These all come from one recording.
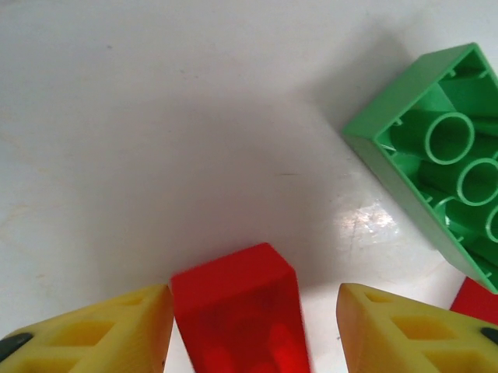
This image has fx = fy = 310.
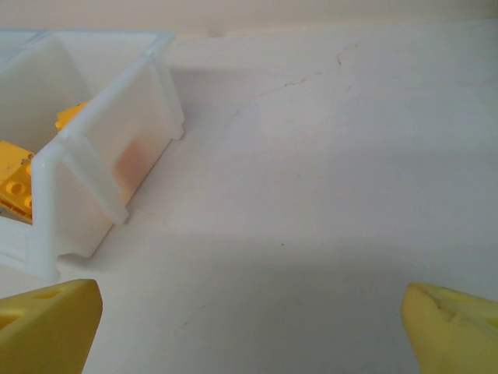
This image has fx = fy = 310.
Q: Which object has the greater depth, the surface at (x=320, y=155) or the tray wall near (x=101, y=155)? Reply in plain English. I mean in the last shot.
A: The surface at (x=320, y=155) is the more distant one.
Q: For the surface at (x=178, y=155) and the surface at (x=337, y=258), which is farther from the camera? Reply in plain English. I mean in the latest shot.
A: The surface at (x=178, y=155) is further away.
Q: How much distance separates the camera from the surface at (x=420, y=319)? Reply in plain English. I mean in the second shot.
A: 86mm or so.
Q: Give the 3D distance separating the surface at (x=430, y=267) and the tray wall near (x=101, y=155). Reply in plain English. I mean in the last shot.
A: Somewhere around 199mm.
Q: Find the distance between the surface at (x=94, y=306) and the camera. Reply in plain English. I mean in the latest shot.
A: Roughly 91mm from the viewpoint.
